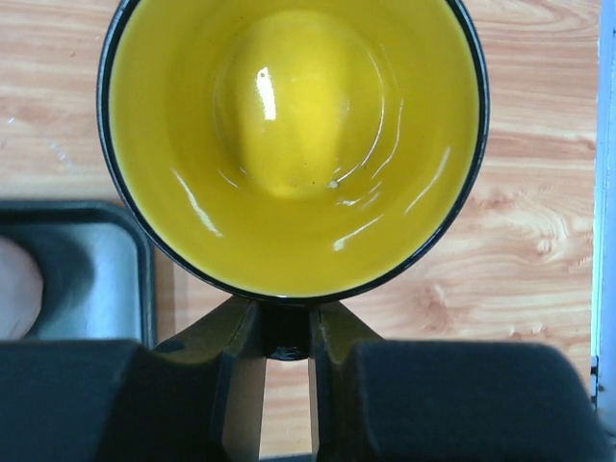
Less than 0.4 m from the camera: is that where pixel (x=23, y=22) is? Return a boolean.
true
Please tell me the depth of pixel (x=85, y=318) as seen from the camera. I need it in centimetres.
26.5 cm
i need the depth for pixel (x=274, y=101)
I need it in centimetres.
11.4 cm
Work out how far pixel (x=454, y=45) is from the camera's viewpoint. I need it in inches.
3.2 in
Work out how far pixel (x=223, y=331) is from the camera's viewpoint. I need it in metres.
0.084 m
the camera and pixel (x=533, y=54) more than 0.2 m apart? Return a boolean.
true
